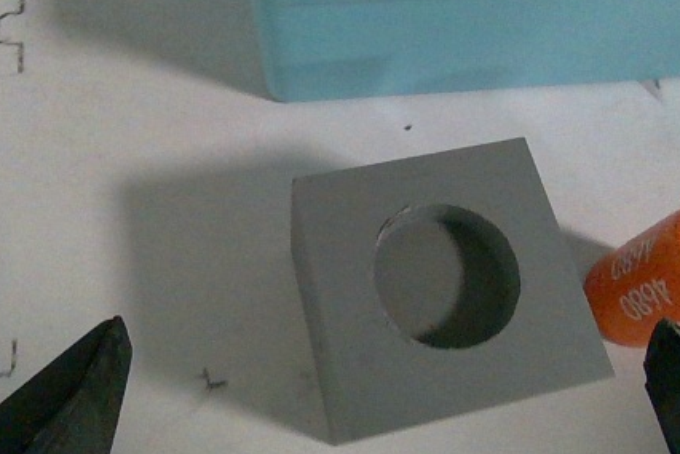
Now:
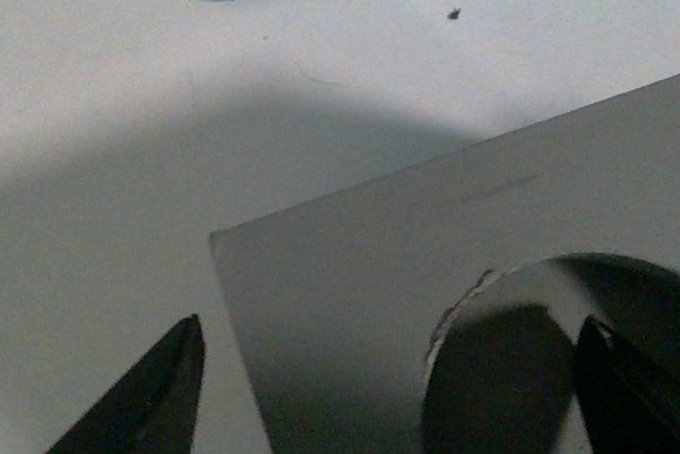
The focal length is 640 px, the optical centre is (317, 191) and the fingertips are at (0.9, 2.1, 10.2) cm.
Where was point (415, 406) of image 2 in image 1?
[372, 253]
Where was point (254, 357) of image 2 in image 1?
[307, 226]
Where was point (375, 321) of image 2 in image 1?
[358, 218]
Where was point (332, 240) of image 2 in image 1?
[344, 186]
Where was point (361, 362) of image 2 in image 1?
[350, 232]
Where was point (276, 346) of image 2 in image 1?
[317, 223]
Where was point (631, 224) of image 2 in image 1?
[465, 196]
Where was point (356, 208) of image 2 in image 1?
[355, 175]
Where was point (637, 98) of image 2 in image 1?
[472, 149]
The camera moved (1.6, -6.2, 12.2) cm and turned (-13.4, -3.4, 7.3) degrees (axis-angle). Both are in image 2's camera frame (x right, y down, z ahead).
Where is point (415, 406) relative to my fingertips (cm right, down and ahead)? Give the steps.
In image 1: (372, 253)
Lens distortion: small
Without the rotation = (372, 253) rotated by (13.4, 3.4, -7.3) degrees = (409, 93)
Parallax in y = 93 - 406 = -313 px
Pixels from centre = 93 - 191 = -98 px
Depth = (focal length · move down - pixels from centre · move ahead) / parallax = (640 · (-6.2) - (-98) · 12.2) / (-313) = (-3968 - (-1195.6)) / (-313) = -2772.4 / (-313) = 8.9 cm
Right of the camera = (x - centre x) · depth / focal length = (415 - 317) · 8.9 / 640 = 1.4 cm
Down from the camera = (y - centre y) · depth / focal length = (406 - 191) · 8.9 / 640 = 3.0 cm
Offset = (right, down, depth) - fingertips = (1.4, 3.0, 8.9) - (0.9, 2.1, 10.2) = (0.5, 0.9, -1.3) cm
Between the fingers? yes
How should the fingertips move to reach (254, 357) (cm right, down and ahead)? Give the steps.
In image 1: (307, 226)
Lens distortion: small
Without the rotation = (307, 226) rotated by (13.4, 3.4, -7.3) degrees = (340, 74)
Parallax in y = 74 - 357 = -283 px
Pixels from centre = 74 - 191 = -117 px
Depth = (focal length · move down - pixels from centre · move ahead) / parallax = (640 · (-6.2) - (-117) · 12.2) / (-283) = (-3968 - (-1427.4)) / (-283) = -2540.6 / (-283) = 9.0 cm
Right of the camera = (x - centre x) · depth / focal length = (254 - 317) · 9.0 / 640 = -0.9 cm
Down from the camera = (y - centre y) · depth / focal length = (357 - 191) · 9.0 / 640 = 2.3 cm
Offset = (right, down, depth) - fingertips = (-0.9, 2.3, 9.0) - (0.9, 2.1, 10.2) = (-1.8, 0.2, -1.2) cm
Between the fingers? yes
